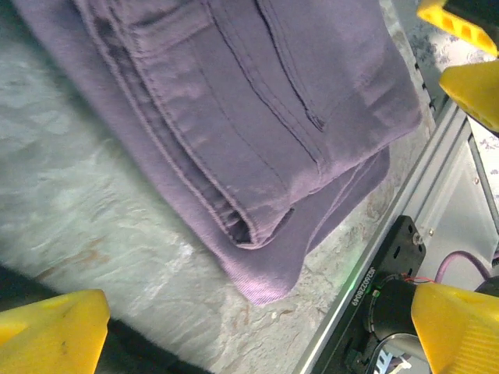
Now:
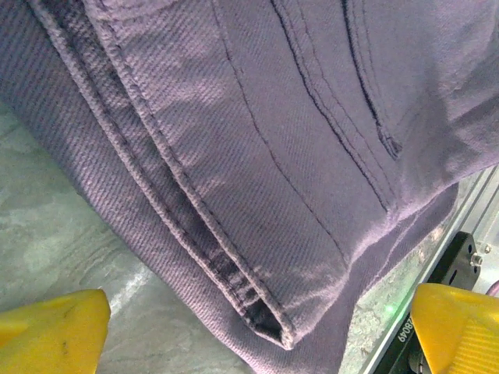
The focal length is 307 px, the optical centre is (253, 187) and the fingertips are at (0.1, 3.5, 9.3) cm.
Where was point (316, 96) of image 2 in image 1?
[259, 92]
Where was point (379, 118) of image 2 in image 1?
[306, 105]
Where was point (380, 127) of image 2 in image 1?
[307, 110]
